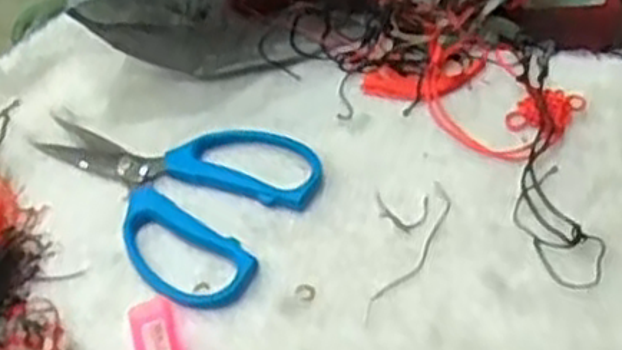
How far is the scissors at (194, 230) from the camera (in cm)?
57.5
